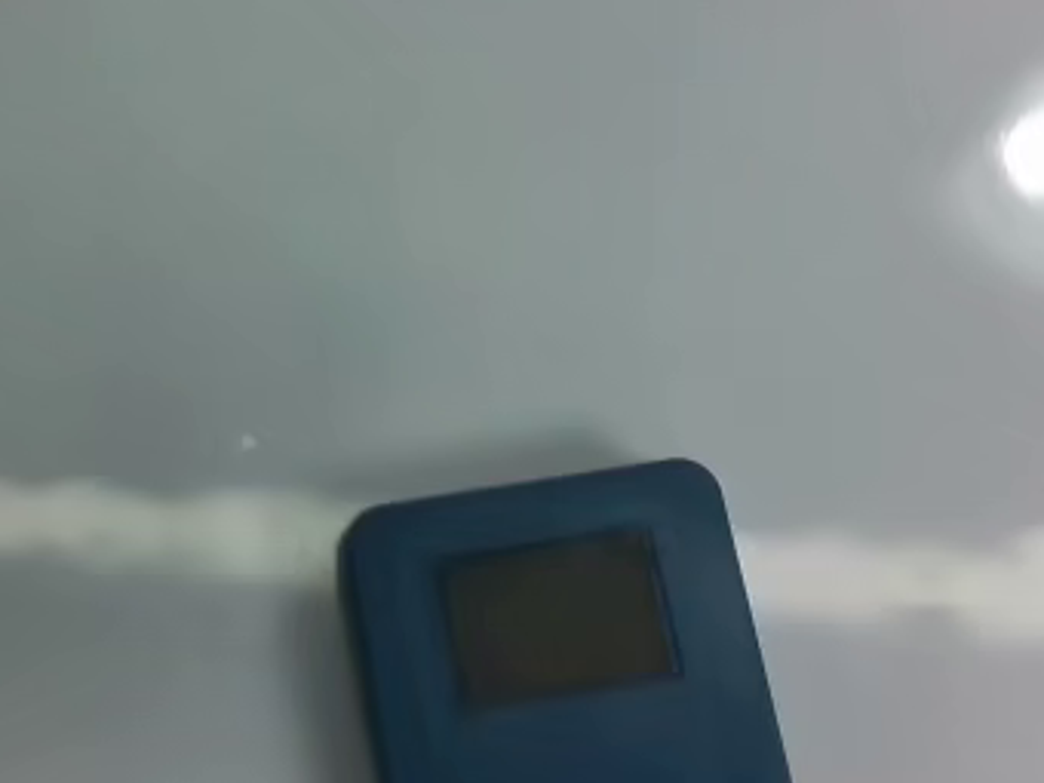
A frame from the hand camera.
Quick check: width of the black rectangular inset at (x=560, y=615) in cm?

1.9 centimetres

Check the length of the black rectangular inset at (x=560, y=615). Measure in cm.

2.7 centimetres

From where this photo was taken, how far away is the black rectangular inset at (x=560, y=615) in cm?

23.8 centimetres

